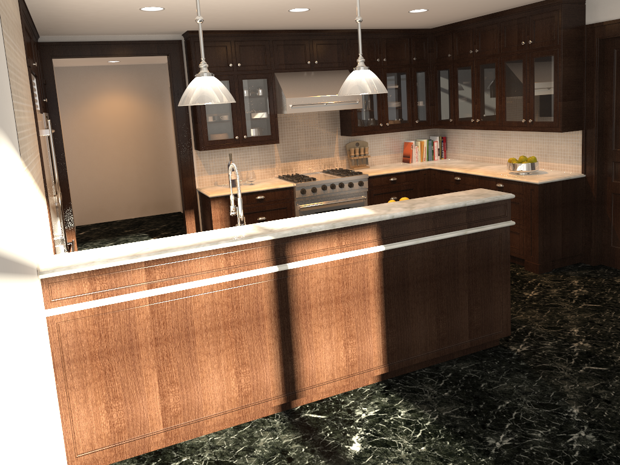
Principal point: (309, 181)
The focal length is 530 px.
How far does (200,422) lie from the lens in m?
2.86

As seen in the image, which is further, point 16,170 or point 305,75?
point 305,75

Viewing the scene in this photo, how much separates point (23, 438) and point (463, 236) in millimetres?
2679

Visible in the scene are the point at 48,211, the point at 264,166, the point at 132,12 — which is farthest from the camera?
the point at 264,166

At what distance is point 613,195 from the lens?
5.11 m

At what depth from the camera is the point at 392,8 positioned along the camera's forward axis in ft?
16.2

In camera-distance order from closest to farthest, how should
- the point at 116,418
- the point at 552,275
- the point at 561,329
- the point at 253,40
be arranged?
the point at 116,418, the point at 561,329, the point at 552,275, the point at 253,40

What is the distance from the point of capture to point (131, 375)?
2.69 meters

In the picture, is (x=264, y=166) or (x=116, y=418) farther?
(x=264, y=166)

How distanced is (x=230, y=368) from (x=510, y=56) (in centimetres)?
435

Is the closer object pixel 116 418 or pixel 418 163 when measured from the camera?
pixel 116 418

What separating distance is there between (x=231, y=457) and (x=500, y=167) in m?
4.48

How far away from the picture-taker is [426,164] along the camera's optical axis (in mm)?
6688

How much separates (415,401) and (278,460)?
2.97ft

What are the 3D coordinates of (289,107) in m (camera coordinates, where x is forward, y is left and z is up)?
(5.75, 0.22, 0.80)

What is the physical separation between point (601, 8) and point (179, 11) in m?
3.79

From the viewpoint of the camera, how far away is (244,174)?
6.25m

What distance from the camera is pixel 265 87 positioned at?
5935 millimetres

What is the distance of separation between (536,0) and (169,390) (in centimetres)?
463

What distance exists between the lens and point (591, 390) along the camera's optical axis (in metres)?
3.15

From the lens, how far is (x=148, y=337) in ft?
8.87

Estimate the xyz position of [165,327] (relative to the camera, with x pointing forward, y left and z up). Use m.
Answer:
(2.73, 0.74, -0.74)

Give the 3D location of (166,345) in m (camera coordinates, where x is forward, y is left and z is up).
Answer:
(2.75, 0.74, -0.84)
